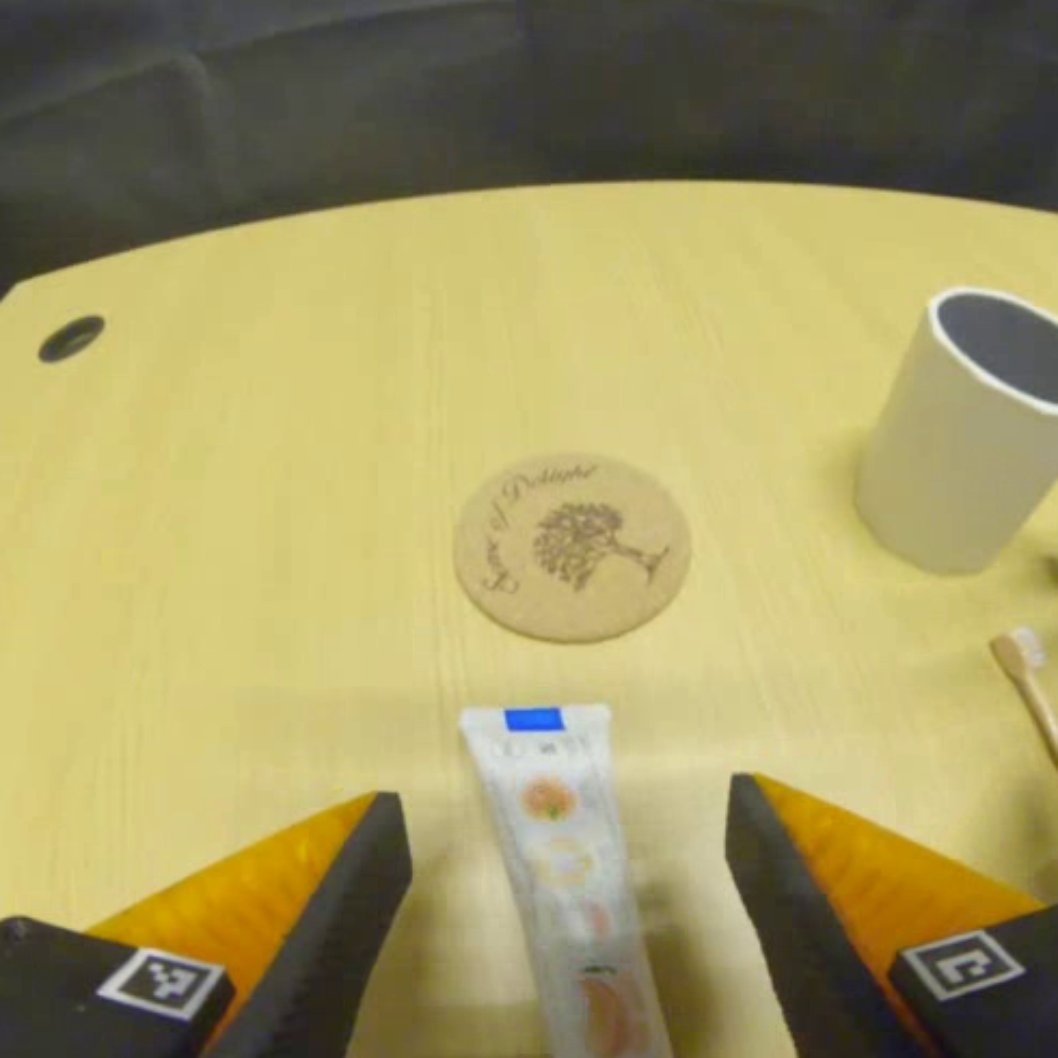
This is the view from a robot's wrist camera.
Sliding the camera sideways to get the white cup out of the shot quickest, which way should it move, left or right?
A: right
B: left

B: left

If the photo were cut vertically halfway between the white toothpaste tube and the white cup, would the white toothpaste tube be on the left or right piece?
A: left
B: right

A: left

